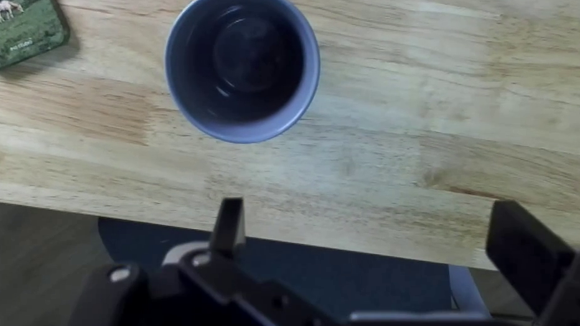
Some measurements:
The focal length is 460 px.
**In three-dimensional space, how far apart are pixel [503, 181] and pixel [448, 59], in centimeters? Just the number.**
12.3

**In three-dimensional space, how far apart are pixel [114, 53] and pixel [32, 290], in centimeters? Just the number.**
107.9

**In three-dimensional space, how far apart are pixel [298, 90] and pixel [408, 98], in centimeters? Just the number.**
14.3

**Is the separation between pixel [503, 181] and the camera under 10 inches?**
no

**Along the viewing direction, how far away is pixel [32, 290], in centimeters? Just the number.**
119.5

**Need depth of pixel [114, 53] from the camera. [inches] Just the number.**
14.3

